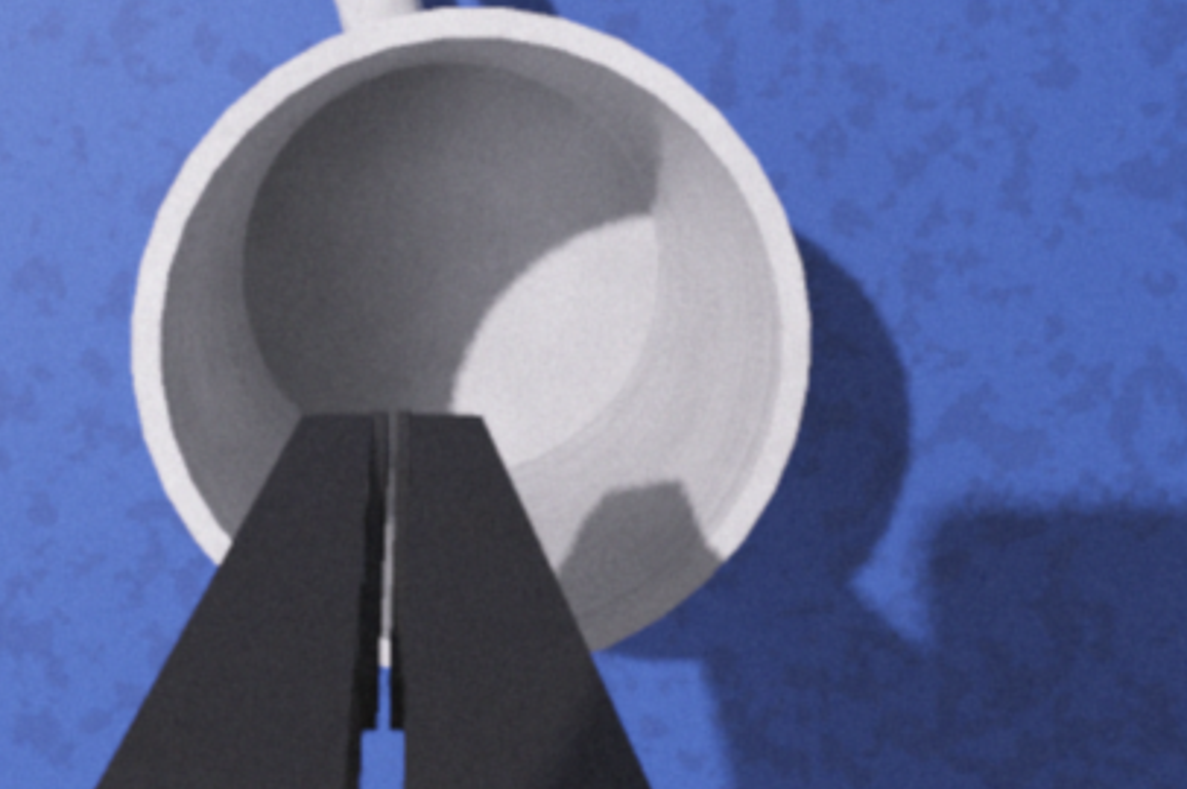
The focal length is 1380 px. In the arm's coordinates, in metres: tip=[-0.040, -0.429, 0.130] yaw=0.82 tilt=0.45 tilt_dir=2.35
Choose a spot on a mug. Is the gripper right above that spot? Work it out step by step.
Mug: pixel (478, 267)
Where the gripper would land: (400, 280)
Gap right in the image ≈ 0.014 m
Gap up in the image ≈ 0.002 m
Image right, in the arm's axes = (cos(yaw), sin(yaw)) = (cos(0.82), sin(0.82)) = (0.682, 0.731)
Image up, in the arm's axes = (-sin(yaw), cos(yaw)) = (-0.731, 0.682)
Move = gap right × image right + gap up × image up = 0.014 × (0.682, 0.731) + 0.002 × (-0.731, 0.682) = (0.008, 0.012) m
Goal = tip + move = (-0.040, -0.429) + (0.008, 0.012) = (-0.032, -0.417) m
Distance to move = √(0.008² + 0.012²) = 0.014 m
Lined up (within 0.02 m)? 0.014 < 0.02, so yes
